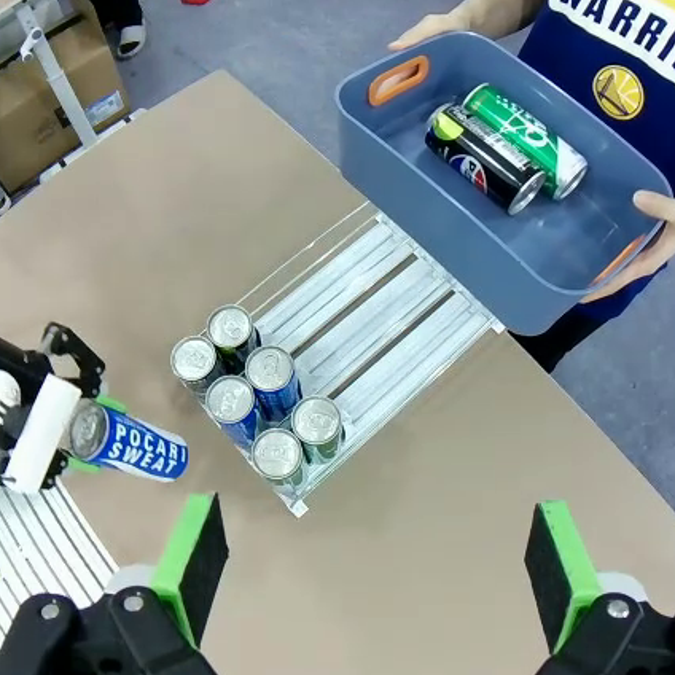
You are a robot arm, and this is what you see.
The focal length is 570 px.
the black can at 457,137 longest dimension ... 12.3 centimetres
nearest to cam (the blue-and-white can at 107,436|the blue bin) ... The blue-and-white can
